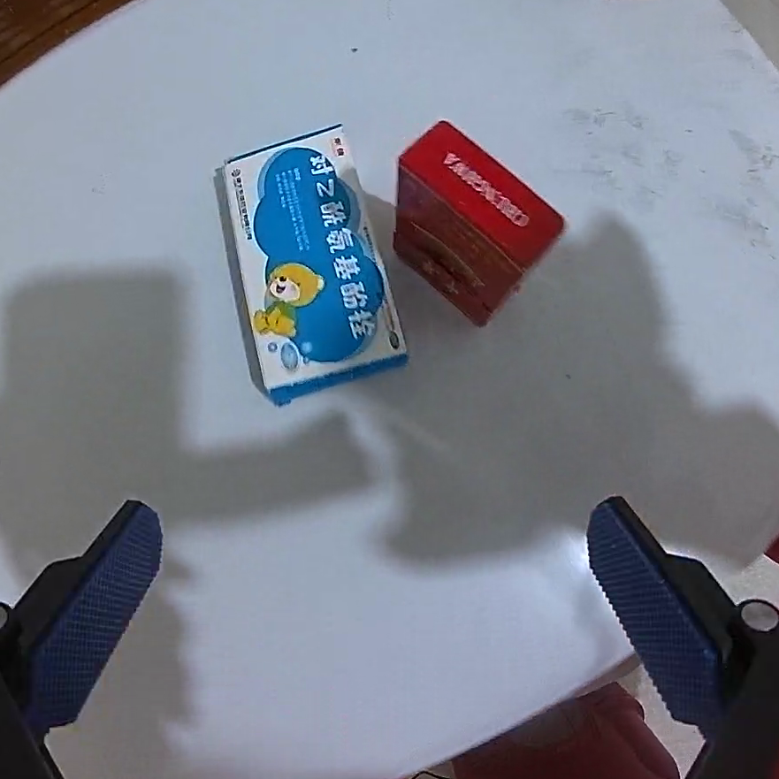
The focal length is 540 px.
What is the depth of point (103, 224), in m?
0.254
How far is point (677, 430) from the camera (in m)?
0.233
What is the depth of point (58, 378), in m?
0.240
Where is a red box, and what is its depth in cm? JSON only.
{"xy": [472, 225], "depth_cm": 16.3}
